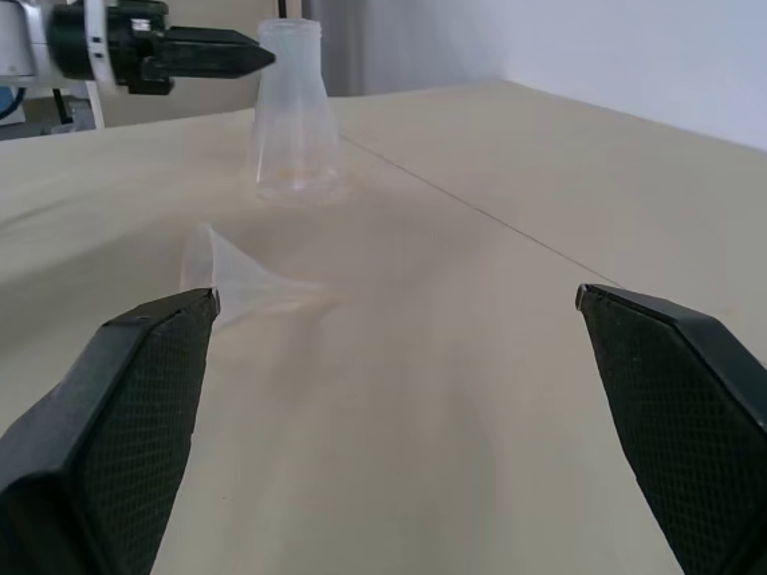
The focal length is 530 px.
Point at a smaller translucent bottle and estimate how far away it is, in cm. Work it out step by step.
Pixel: (295, 138)
Endpoints: (279, 19), (300, 202)
Size in pixels = sqrt((300 - 279)**2 + (202 - 19)**2) = 184 px
Actual size ~ 13.9 cm
Depth = focal length * actual size / size in pixels = 530 * 13.9 / 184 = 40.0 cm
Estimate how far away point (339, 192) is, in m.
0.48
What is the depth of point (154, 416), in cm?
7.1
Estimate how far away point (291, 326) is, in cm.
28.6
